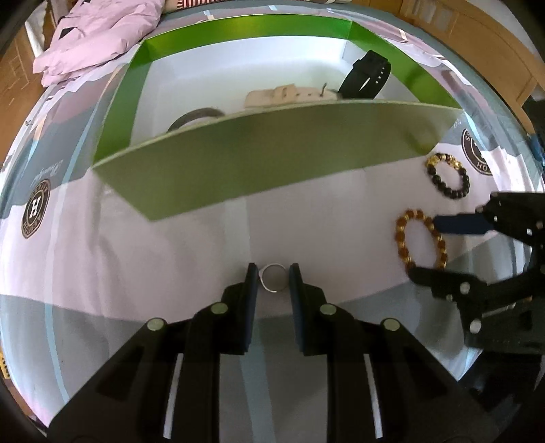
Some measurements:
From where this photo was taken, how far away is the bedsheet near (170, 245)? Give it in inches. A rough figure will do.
5
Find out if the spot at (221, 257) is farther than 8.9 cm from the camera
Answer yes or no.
yes
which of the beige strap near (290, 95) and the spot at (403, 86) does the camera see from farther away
spot at (403, 86)
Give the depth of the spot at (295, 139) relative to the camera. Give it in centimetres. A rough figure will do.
11
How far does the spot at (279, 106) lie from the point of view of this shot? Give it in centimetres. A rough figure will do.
8
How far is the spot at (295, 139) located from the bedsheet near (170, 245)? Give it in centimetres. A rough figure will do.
10
